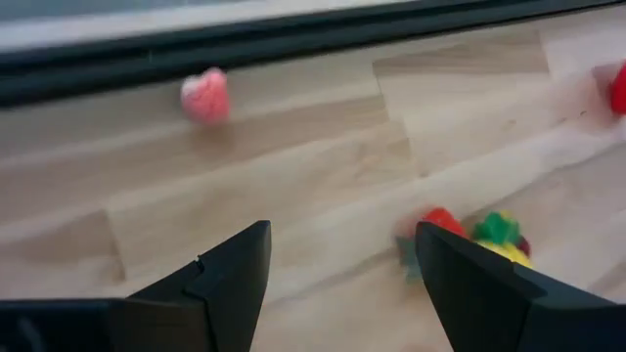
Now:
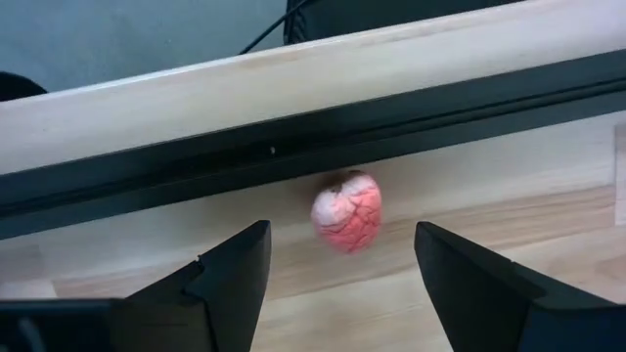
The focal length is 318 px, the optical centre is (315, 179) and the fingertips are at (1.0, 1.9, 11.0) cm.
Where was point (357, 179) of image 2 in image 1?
[212, 69]
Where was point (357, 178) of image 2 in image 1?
[212, 68]
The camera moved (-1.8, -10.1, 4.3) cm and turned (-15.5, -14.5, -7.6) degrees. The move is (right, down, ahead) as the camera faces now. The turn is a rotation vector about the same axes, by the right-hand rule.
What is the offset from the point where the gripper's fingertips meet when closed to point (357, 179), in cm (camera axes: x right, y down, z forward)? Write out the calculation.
Same point in image 1: (212, 69)
Lens distortion: small
With the camera's turn undone = (212, 69) rotated by (15.5, 14.5, 7.6) degrees = (310, -41)
Disparity in y = -41 - 179 = -220 px
Pixels from centre = -41 - 179 = -220 px
Depth = (focal length * move down - pixels from centre * move ahead) / disparity = (318 * (-10.1) - (-220) * 4.3) / (-220) = (-3211.8 - (-946)) / (-220) = -2265.8 / (-220) = 10.3 cm
Right of the camera = (x - centre x) * depth / focal length = (357 - 315) * 10.3 / 318 = 1.4 cm
Down from the camera = (y - centre y) * depth / focal length = (179 - 179) * 10.3 / 318 = 0.0 cm
Offset = (right, down, depth) - fingertips = (1.4, 0.0, 10.3) - (1.0, 1.9, 11.0) = (0.4, -1.9, -0.7) cm
Between the fingers? no
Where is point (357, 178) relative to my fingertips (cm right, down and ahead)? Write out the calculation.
Same point in image 1: (212, 68)
Lens distortion: small
With the camera's turn undone = (212, 68) rotated by (15.5, 14.5, 7.6) degrees = (310, -43)
Disparity in y = -43 - 178 = -221 px
Pixels from centre = -43 - 179 = -222 px
Depth = (focal length * move down - pixels from centre * move ahead) / disparity = (318 * (-10.1) - (-222) * 4.3) / (-221) = (-3211.8 - (-954.6)) / (-221) = -2257.2 / (-221) = 10.2 cm
Right of the camera = (x - centre x) * depth / focal length = (357 - 315) * 10.2 / 318 = 1.3 cm
Down from the camera = (y - centre y) * depth / focal length = (178 - 179) * 10.2 / 318 = 0.0 cm
Offset = (right, down, depth) - fingertips = (1.3, 0.0, 10.2) - (1.0, 1.9, 11.0) = (0.3, -1.9, -0.8) cm
Between the fingers? no
